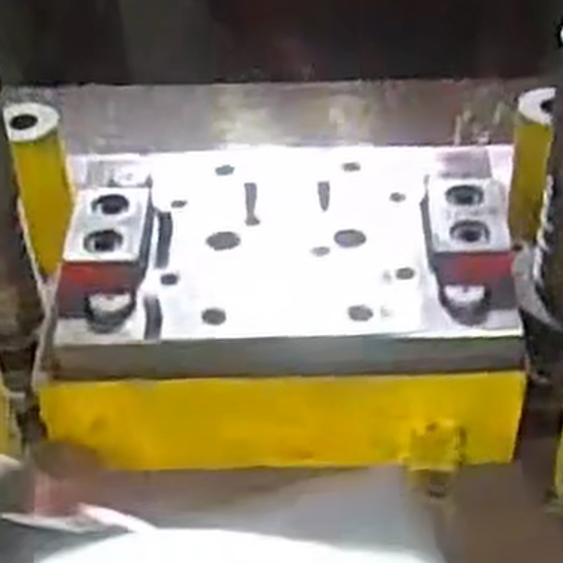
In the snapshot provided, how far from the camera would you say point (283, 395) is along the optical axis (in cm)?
58.7

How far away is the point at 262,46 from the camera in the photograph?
8.321 ft

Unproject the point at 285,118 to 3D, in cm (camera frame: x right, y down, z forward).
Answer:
(0.5, -20.0, 148.2)

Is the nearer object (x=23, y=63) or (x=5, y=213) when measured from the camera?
(x=5, y=213)

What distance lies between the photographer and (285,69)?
100.79 inches

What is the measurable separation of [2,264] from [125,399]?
102mm

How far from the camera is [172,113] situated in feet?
4.72

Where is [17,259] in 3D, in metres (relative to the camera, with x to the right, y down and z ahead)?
(-0.137, -0.011, 0.619)

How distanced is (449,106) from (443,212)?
881 millimetres

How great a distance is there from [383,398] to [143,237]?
14.6 centimetres

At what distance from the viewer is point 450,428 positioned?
585 millimetres

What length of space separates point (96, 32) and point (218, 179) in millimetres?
1609

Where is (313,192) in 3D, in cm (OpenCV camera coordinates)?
(1.7, -4.7, 64.5)

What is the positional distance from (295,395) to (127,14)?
2.02 meters

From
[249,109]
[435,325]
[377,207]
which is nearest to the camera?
[435,325]

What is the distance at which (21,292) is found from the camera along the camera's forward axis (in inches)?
24.60

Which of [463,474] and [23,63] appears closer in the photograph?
[463,474]

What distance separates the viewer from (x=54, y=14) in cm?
212.4

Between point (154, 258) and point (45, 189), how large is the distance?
119 millimetres

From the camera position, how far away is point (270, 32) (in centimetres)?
252.5

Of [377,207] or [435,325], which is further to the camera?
[377,207]

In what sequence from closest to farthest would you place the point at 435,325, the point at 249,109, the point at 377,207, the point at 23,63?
the point at 435,325, the point at 377,207, the point at 249,109, the point at 23,63

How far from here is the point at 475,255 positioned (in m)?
0.59
